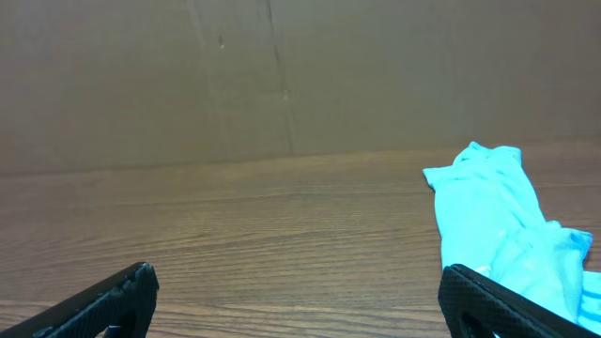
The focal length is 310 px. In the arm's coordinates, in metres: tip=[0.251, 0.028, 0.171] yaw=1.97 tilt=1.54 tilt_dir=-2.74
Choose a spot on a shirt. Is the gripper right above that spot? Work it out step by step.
Shirt: at (497, 225)
Where the gripper would land: below the image
Error right in the image ≈ 0.217 m
Error up in the image ≈ 0.226 m
Image right, in the arm's axes = (cos(yaw), sin(yaw)) = (cos(1.97), sin(1.97)) = (-0.389, 0.921)
Image up, in the arm's axes = (-sin(yaw), cos(yaw)) = (-0.921, -0.389)
Move = error right × image right + error up × image up = 0.217 × (-0.389, 0.921) + 0.226 × (-0.921, -0.389) = (-0.293, 0.112) m
Target = tip + move = (0.251, 0.028) + (-0.293, 0.112) = (-0.042, 0.140) m
Length of the move = √((-0.293)² + 0.112²) = 0.314 m
Lined up (within 0.02 m)? 0.314 ≥ 0.02, so no
